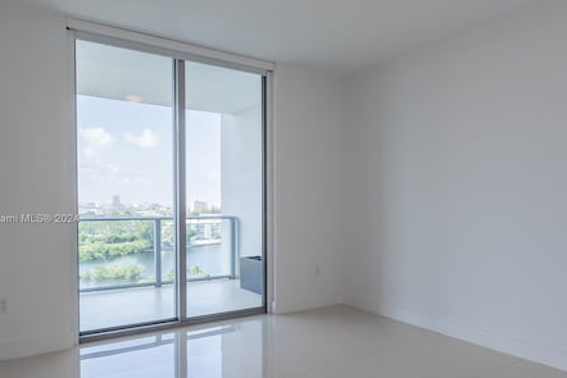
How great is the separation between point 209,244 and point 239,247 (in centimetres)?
38

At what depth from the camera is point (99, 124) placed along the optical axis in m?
3.83

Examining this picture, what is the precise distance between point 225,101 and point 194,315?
2175 mm

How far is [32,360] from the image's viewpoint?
311 cm

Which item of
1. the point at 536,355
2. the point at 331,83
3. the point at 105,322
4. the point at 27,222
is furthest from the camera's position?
the point at 331,83

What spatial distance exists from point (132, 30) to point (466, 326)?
3.73 m

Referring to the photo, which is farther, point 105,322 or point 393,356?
point 105,322

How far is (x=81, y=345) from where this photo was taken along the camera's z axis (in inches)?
135

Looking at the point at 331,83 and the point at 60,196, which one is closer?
the point at 60,196

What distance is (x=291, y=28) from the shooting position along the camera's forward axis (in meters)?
3.54

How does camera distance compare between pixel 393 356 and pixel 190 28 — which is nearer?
pixel 393 356

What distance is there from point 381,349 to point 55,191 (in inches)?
111

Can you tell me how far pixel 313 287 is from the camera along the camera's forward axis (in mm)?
4546

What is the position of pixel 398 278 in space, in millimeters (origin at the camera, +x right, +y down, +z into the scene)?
(1162, 907, 3999)

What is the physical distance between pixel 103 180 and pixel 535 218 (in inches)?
140

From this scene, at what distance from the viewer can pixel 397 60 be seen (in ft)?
13.5

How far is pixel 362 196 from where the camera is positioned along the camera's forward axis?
451 cm

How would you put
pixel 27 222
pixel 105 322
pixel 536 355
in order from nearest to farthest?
1. pixel 536 355
2. pixel 27 222
3. pixel 105 322

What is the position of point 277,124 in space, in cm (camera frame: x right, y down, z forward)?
(-4, -66, 442)

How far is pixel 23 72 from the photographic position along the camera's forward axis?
3.35 m

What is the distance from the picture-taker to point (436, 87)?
144 inches

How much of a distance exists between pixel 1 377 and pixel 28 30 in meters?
2.47

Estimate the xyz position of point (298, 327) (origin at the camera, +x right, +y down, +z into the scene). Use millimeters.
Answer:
(146, 1305, 3789)
